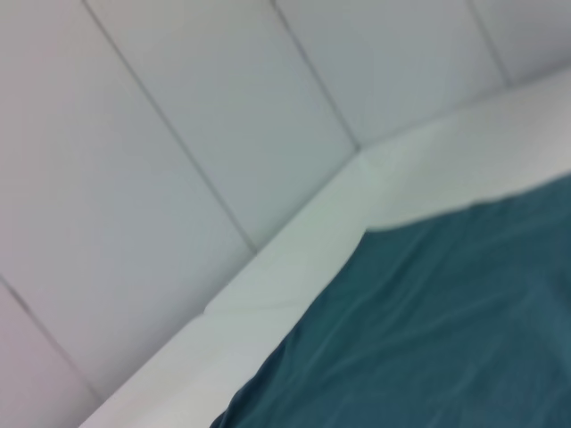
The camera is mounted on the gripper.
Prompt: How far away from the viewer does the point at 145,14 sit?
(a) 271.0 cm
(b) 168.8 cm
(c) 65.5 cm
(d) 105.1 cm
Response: (d) 105.1 cm

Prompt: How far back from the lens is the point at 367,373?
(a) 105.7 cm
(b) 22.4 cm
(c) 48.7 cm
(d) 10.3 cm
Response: (c) 48.7 cm

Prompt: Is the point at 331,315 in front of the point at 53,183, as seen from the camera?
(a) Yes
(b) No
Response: (a) Yes

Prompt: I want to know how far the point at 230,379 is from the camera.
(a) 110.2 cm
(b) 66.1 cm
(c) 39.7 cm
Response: (b) 66.1 cm

